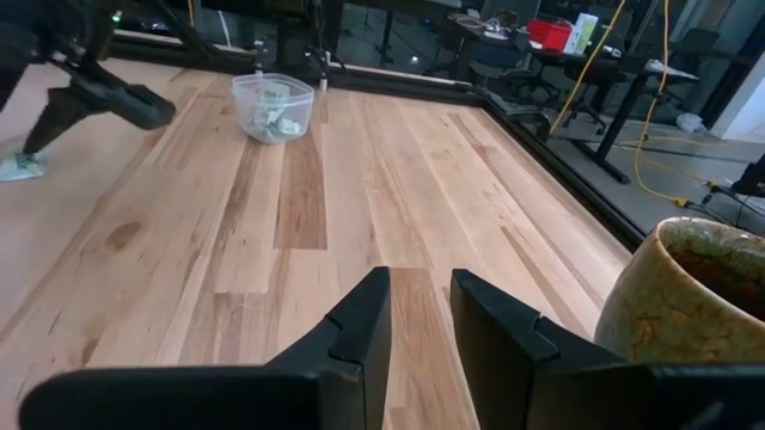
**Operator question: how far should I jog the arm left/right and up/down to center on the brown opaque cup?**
0.125 metres right, then 0.047 metres down.

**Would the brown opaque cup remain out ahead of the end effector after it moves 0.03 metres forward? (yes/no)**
Yes.

